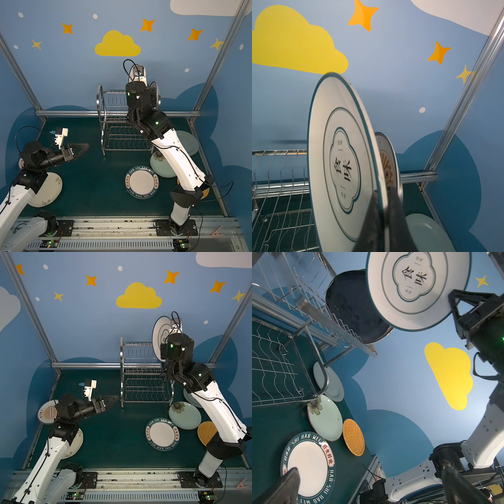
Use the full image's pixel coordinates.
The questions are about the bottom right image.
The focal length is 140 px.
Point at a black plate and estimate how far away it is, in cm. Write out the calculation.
Position in the image: (353, 309)
Opposite edges: (339, 274), (372, 342)
Apparent span = sqrt((372 - 339)**2 + (342 - 274)**2) = 76 px
True span ~ 19.3 cm
Distance from the camera = focal length * true span / apparent span = 140 * 19.3 / 76 = 35.6 cm
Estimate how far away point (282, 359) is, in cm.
50.8
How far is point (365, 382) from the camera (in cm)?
83.8
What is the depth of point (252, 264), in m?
0.151
